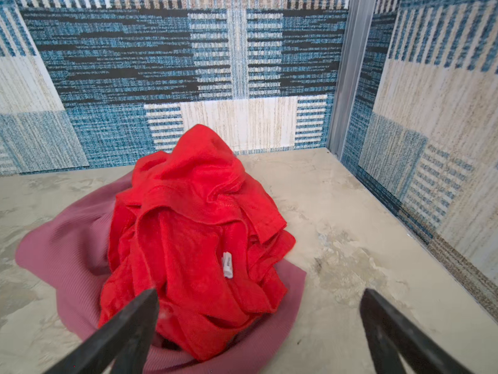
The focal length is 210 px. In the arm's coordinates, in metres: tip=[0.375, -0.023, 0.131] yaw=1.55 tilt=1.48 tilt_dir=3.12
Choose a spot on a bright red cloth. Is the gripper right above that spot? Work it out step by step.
Bright red cloth: pixel (196, 233)
Where the gripper would land: below the image
Error right in the image ~ -0.058 m
Error up in the image ~ 0.091 m
Image right, in the arm's axes = (cos(yaw), sin(yaw)) = (cos(1.55), sin(1.55)) = (0.021, 1.000)
Image up, in the arm's axes = (-sin(yaw), cos(yaw)) = (-1.000, 0.021)
Move = error right * image right + error up * image up = -0.058 * (0.021, 1.000) + 0.091 * (-1.000, 0.021) = (-0.092, -0.056) m
Target = tip + move = (0.375, -0.023) + (-0.092, -0.056) = (0.283, -0.079) m
Length of the move = sqrt((-0.092)**2 + (-0.056)**2) = 0.108 m
Lined up (within 0.02 m)? 0.108 >= 0.02, so no
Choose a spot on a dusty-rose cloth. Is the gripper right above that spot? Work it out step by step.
Dusty-rose cloth: pixel (70, 252)
Where the gripper would land: below the image
Error right in the image ~ -0.155 m
Error up in the image ~ 0.068 m
Image right, in the arm's axes = (cos(yaw), sin(yaw)) = (cos(1.55), sin(1.55)) = (0.021, 1.000)
Image up, in the arm's axes = (-sin(yaw), cos(yaw)) = (-1.000, 0.021)
Move = error right * image right + error up * image up = -0.155 * (0.021, 1.000) + 0.068 * (-1.000, 0.021) = (-0.071, -0.154) m
Target = tip + move = (0.375, -0.023) + (-0.071, -0.154) = (0.304, -0.177) m
Length of the move = sqrt((-0.071)**2 + (-0.154)**2) = 0.170 m
Lined up (within 0.02 m)? 0.170 >= 0.02, so no
